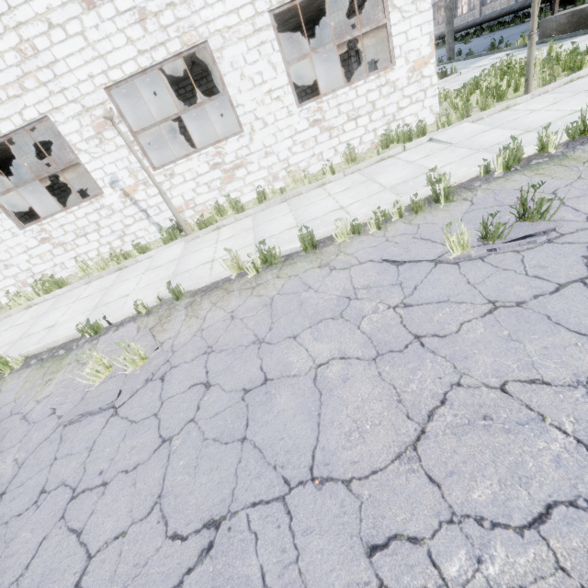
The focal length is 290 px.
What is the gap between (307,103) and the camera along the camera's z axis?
8234 millimetres

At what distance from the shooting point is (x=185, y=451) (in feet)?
9.22

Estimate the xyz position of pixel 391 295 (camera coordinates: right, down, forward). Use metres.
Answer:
(1.17, 0.02, 3.52)

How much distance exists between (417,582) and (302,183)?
8.67 meters

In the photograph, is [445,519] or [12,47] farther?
[12,47]

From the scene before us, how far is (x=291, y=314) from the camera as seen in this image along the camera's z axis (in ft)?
12.8

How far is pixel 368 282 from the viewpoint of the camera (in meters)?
3.87

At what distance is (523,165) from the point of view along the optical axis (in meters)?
4.88

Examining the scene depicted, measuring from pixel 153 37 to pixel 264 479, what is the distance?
31.1 feet

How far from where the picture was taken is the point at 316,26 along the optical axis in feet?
47.5

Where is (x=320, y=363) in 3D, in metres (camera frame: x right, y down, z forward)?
(0.27, 0.73, 3.08)

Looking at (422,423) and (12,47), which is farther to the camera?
(12,47)

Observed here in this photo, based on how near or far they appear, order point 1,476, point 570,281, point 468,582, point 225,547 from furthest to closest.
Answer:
point 1,476 > point 570,281 > point 225,547 > point 468,582

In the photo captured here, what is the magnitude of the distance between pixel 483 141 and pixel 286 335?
246 inches

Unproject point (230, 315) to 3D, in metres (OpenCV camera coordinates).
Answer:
(-0.96, 0.32, 4.42)

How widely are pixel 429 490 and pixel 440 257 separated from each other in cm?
272

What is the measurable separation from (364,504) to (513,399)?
133 centimetres

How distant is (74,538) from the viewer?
251cm

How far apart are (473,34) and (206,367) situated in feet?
137

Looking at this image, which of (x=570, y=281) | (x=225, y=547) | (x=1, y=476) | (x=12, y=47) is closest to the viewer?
(x=225, y=547)

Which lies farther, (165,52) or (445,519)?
(165,52)

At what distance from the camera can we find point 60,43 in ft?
22.6

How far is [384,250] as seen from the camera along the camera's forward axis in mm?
4344
